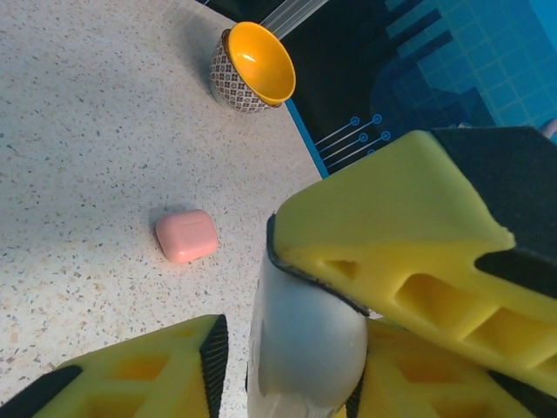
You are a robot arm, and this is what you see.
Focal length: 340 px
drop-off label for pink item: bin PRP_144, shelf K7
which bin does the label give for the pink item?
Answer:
bin PRP_144
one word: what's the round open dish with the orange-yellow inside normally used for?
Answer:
Serving
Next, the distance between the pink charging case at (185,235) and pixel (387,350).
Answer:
~24.2 centimeters
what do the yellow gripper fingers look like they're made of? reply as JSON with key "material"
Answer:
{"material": "flexible plastic or rubber"}
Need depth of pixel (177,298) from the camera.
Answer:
~27.9 centimeters
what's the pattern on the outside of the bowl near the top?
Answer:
It has a repeating dark and light geometric lattice pattern.
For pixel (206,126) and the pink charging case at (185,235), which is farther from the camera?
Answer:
pixel (206,126)
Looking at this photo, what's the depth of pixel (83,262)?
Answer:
~23.1 centimeters
